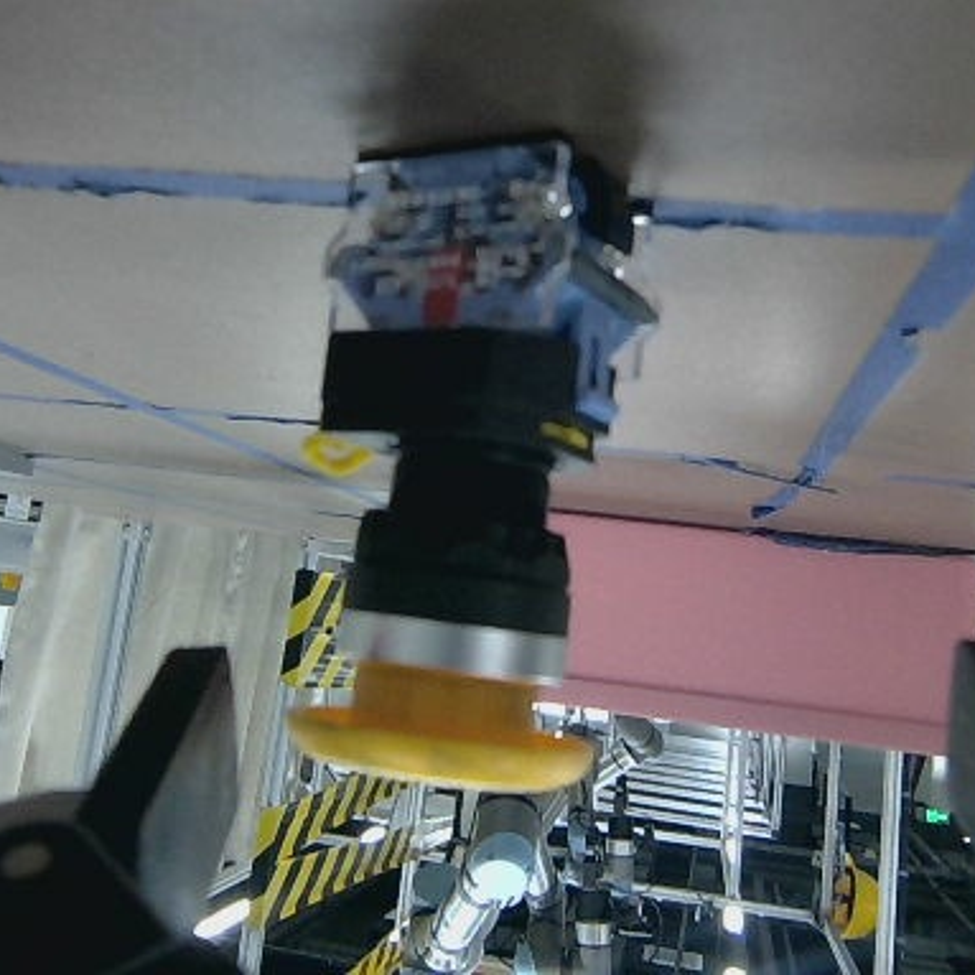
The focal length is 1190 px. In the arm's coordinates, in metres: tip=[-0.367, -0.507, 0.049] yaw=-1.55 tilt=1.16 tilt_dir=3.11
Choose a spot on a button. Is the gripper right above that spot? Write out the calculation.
Button: pixel (459, 492)
Where the gripper would land: (588, 649)
Offset right in the image: about -0.019 m
Offset up in the image: about 0.009 m
Image right, in the arm's axes = (cos(yaw), sin(yaw)) = (cos(-1.55), sin(-1.55)) = (0.021, -1.000)
Image up, in the arm's axes = (-sin(yaw), cos(yaw)) = (1.000, 0.021)
Move = offset right * image right + offset up * image up = -0.019 * (0.021, -1.000) + 0.009 * (1.000, 0.021) = (0.009, 0.019) m
Target = tip + move = (-0.367, -0.507) + (0.009, 0.019) = (-0.358, -0.488) m
Distance to move = sqrt(0.009^2 + 0.019^2) = 0.021 m
Lined up (within 0.02 m)? 0.021 >= 0.02, so no
